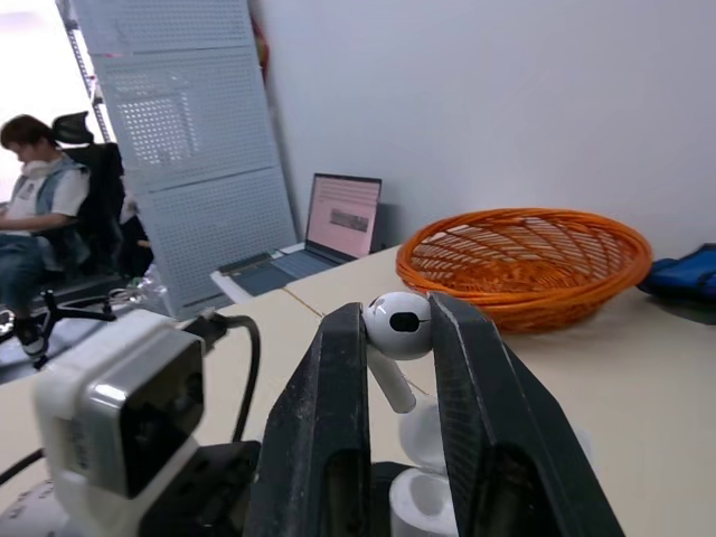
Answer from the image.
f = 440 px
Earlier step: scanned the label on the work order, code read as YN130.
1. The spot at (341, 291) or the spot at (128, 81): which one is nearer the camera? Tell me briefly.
The spot at (341, 291).
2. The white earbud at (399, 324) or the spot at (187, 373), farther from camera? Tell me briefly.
Probably the spot at (187, 373).
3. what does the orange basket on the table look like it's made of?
It looks like woven wicker or a similar woven material.
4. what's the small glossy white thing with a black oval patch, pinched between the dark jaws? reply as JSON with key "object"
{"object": "earbud"}
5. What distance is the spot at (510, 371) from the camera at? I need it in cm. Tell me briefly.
About 7 cm.
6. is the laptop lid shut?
No, it's open.
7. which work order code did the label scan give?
YN130
